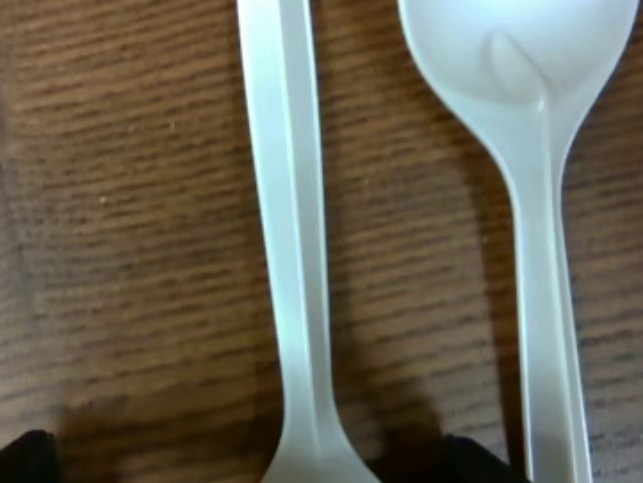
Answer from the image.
<question>the camera and point [394, 423] more than 5cm apart? Write 1 for yes and 0 for no.</question>
<answer>1</answer>
<question>Camera-to-point [75, 120] range? Report lengths in centimeters. Just the number.</question>
<answer>9.1</answer>
<question>Distance, point [465, 49] to point [394, 423]? Report lengths in centimeters. Just the number.</question>
<answer>6.1</answer>
<question>how far away is point [604, 65] from the camera in this shot
Report lengths in centimeters. Just the number.</question>
<answer>9.4</answer>
<question>What distance separates point [389, 409] from the camera? Report lengths in centimeters. Just the number.</question>
<answer>10.0</answer>
<question>Give the depth of point [34, 211] relative to the camera. Report lengths in centimeters. Just the number.</question>
<answer>9.1</answer>
<question>Please tell me the depth of point [465, 49] as seen from the camera. Report lengths in centimeters. Just the number.</question>
<answer>9.1</answer>
